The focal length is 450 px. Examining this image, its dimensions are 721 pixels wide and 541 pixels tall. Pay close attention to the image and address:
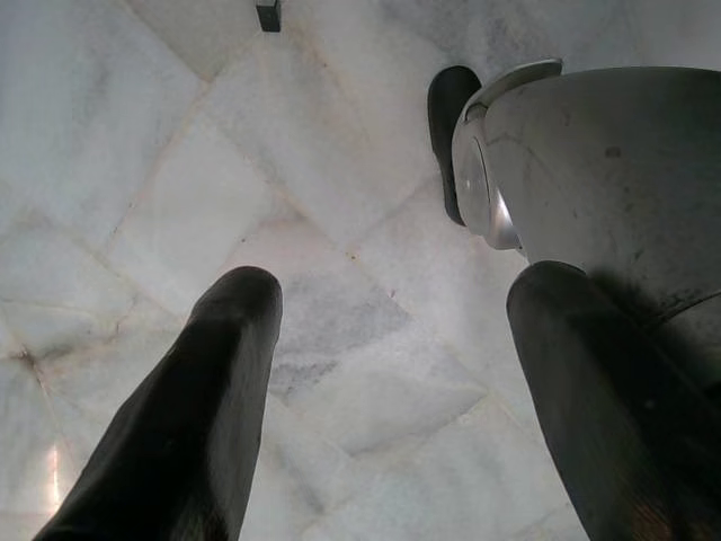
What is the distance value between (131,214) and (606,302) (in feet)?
2.080

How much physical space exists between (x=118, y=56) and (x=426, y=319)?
0.508 meters

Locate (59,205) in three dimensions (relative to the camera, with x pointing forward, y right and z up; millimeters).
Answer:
(599, -403, 86)

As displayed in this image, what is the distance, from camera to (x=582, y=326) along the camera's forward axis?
0.071 metres

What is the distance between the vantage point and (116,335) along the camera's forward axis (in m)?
0.663

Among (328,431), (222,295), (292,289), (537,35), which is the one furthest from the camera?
(328,431)

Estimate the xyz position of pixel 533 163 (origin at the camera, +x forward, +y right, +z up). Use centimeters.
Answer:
(14.6, 5.6, 3.4)

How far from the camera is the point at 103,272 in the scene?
0.630 meters

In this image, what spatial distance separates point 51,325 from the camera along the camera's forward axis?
2.162ft

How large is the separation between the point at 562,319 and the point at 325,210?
529 mm

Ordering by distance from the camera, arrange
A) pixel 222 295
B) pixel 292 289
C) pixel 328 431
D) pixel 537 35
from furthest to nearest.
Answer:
pixel 328 431, pixel 292 289, pixel 537 35, pixel 222 295

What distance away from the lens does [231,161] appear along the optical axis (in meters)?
0.571

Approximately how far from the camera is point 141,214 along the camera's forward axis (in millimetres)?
599

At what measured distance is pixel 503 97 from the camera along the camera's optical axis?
271 millimetres

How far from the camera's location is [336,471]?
72.8 cm

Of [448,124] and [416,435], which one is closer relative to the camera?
[448,124]

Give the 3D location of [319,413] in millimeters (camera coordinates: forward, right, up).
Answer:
(692, -64, -219)

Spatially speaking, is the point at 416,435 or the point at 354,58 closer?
the point at 354,58

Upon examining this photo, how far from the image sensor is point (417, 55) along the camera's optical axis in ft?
1.717

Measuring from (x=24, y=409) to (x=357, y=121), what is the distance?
680mm

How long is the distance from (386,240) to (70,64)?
0.438 metres

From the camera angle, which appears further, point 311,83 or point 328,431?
point 328,431

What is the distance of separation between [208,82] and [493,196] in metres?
0.413
